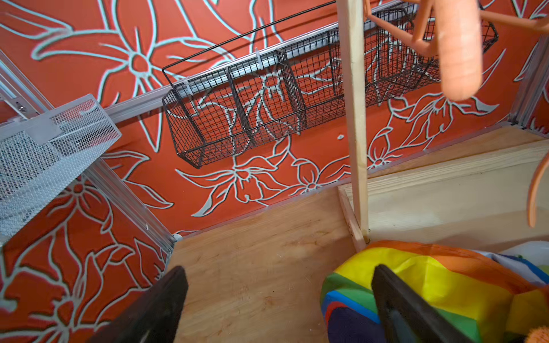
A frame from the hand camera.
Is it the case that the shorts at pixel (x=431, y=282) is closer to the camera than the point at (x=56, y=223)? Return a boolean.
true
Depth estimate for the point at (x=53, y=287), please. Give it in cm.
Maybe 32.8 cm.
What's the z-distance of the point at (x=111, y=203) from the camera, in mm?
It's about 474 mm away.
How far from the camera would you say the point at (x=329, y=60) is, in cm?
The camera is 43.6 cm from the point at (x=329, y=60).
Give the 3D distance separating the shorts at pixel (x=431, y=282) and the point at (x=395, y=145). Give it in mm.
Straight line: 447 mm.
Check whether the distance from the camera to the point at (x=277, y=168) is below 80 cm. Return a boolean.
true
